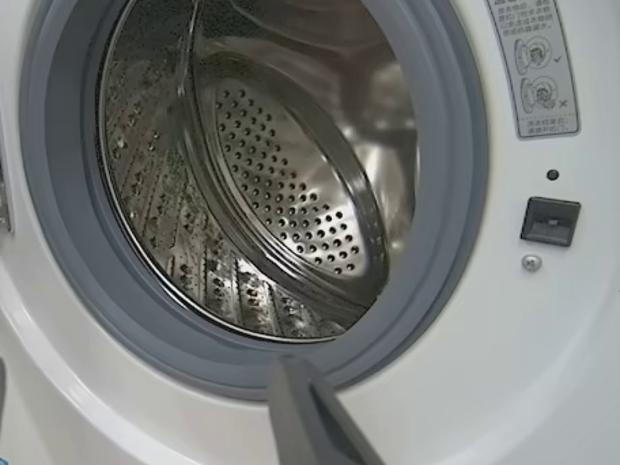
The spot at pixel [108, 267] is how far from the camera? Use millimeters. 563
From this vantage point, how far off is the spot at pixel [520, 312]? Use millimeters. 400
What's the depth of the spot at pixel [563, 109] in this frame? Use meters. 0.366
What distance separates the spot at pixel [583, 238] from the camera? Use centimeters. 37.6
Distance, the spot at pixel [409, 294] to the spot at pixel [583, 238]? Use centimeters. 9.1
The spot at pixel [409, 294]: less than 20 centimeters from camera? no
